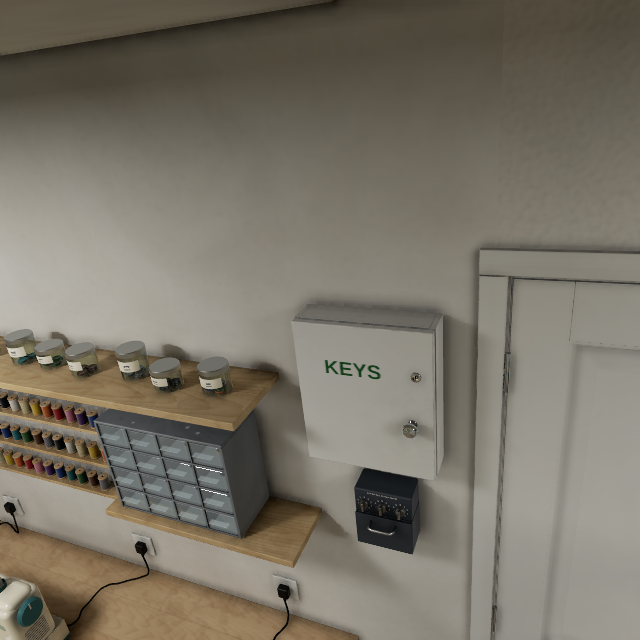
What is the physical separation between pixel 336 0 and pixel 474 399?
31.62 inches

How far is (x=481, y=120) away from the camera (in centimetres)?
90.6

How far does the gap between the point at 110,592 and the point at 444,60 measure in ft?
6.383

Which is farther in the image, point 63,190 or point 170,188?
point 63,190

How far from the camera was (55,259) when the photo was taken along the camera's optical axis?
1.454 metres

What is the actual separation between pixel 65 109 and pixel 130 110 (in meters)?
0.185

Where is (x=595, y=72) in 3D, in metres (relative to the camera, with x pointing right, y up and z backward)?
(0.418, 0.376, -0.817)

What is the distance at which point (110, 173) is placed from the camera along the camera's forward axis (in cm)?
125.7

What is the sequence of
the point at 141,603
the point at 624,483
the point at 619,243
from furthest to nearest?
the point at 141,603, the point at 624,483, the point at 619,243

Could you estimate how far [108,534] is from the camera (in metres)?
1.975

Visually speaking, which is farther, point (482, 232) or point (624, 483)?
point (624, 483)

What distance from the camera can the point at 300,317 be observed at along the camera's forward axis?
1137 mm

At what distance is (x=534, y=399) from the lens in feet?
3.577

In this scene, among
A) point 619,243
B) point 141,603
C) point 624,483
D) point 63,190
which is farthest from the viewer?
point 141,603

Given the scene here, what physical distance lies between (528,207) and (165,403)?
871mm

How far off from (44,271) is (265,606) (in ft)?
4.128

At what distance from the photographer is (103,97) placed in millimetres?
1175

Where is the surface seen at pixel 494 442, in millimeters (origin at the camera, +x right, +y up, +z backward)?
(374, -263, -1154)

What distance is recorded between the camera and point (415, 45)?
2.940 ft

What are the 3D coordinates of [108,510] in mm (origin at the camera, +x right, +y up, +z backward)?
(-605, -545, -1541)

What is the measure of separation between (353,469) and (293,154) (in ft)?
2.554

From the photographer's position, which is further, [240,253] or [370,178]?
[240,253]

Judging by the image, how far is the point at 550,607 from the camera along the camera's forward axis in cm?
132.6
